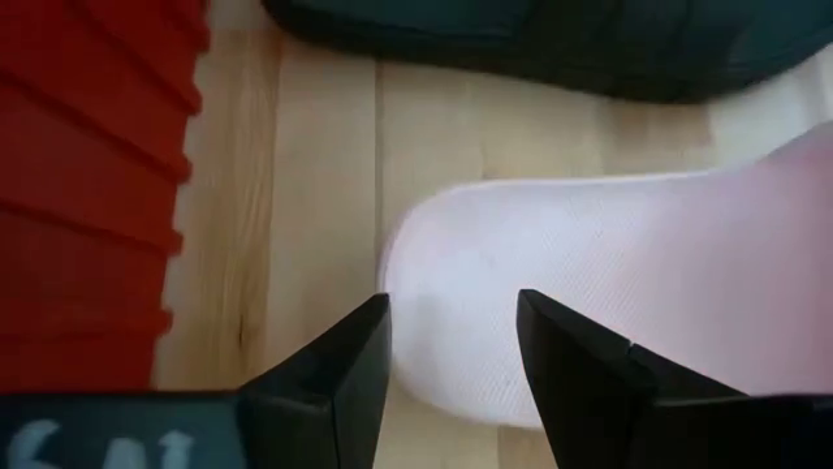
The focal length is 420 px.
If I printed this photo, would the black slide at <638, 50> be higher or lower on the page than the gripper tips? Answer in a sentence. The black slide at <638, 50> is higher in the photo.
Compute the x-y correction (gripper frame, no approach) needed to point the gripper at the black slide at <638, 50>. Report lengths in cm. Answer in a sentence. The alignment correction needed for the black slide at <638, 50> in the gripper frame is 6.4 centimeters right and 6.7 centimeters up.
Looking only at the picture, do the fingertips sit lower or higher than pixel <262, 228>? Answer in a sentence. In the picture, the fingertips appear lower than pixel <262, 228>.
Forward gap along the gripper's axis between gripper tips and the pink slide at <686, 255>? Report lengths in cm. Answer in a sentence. Measured along the approach axis, the fingertips are short of the pink slide at <686, 255> by 4.3 centimeters.
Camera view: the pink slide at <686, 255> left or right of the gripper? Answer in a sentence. To center on the pink slide at <686, 255>, the arm must translate right.
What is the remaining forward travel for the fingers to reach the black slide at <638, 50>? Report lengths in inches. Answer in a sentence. Counting only the direction the gripper points, the black slide at <638, 50> is ahead of the jaw tips by 2.3 inches.
